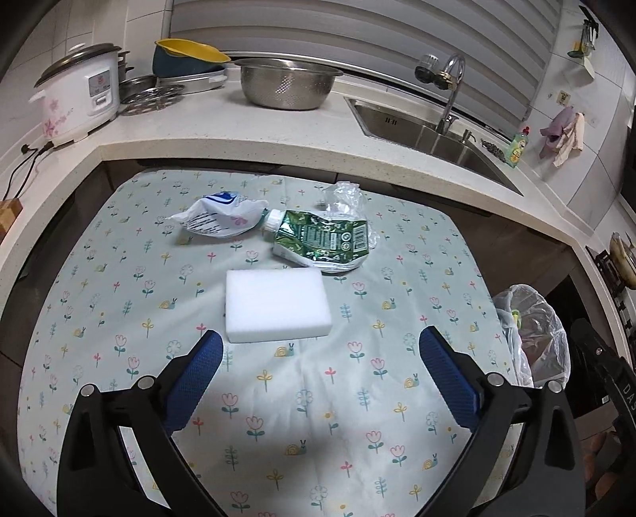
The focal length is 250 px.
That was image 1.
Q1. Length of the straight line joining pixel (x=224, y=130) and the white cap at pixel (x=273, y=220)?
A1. 24.2 centimetres

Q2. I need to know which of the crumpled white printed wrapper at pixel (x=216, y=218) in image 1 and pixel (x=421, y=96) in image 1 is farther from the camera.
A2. pixel (x=421, y=96) in image 1

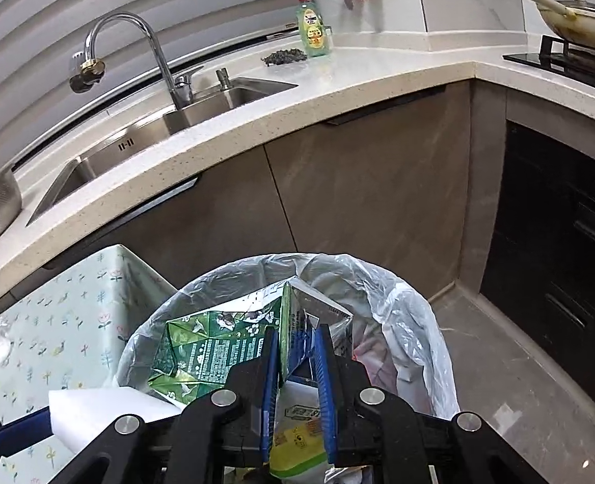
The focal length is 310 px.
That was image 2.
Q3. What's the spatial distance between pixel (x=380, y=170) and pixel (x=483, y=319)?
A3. 69.2 centimetres

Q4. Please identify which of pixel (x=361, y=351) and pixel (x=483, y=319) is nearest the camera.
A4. pixel (x=361, y=351)

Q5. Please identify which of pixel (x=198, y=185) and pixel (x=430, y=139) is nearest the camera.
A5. pixel (x=198, y=185)

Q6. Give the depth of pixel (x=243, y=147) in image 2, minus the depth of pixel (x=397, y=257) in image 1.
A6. 10.0 centimetres

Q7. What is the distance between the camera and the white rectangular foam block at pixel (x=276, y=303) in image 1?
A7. 22.5 centimetres

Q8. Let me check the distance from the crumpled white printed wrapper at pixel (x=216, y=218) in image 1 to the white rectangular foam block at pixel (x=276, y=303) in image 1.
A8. 13.4 centimetres

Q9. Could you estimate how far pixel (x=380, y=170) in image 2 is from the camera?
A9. 59.6 centimetres

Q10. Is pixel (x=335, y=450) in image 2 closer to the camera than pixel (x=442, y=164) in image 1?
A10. yes

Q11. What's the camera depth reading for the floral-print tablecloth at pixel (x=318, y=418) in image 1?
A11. 18.8 centimetres

